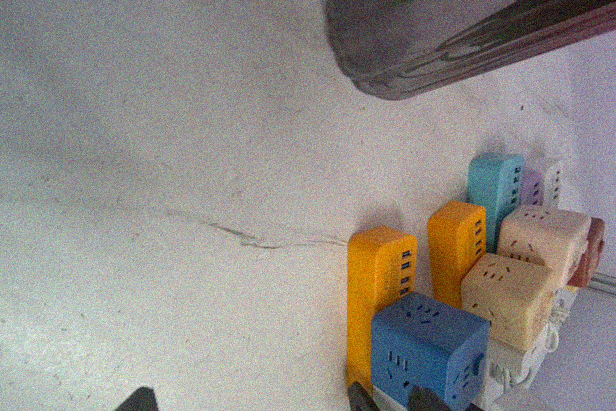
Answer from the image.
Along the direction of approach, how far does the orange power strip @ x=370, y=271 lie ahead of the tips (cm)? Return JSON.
{"estimate_cm": 13.4}

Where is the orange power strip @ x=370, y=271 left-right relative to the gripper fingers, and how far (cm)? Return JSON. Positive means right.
{"right_cm": 6.3}

